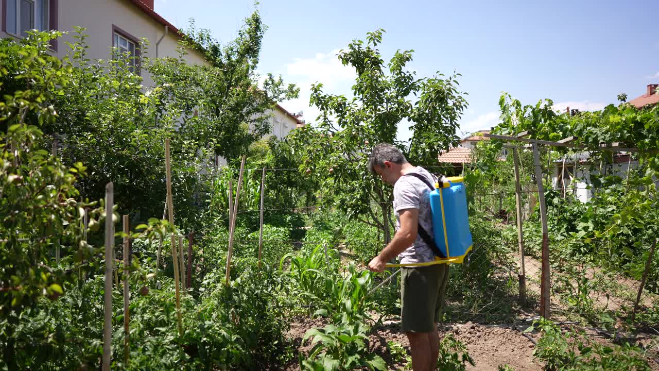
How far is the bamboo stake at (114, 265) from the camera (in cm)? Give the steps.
Opposite edges: (113, 250), (117, 287)
Actual span ≈ 22.8 cm
Span in the image = √((117 − 113)² + (287 − 250)²) = 37 px
Focal length ≈ 460 px
Distance = focal length × actual span ÷ span in the image = 460 × 22.8 ÷ 37 = 283.5 cm
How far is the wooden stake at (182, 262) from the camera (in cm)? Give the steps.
Opposite edges: (179, 235), (184, 291)
Actual span ≈ 37.9 cm
Span in the image = √((184 − 179)² + (291 − 235)²) = 56 px
Distance = focal length × actual span ÷ span in the image = 460 × 37.9 ÷ 56 = 311.3 cm
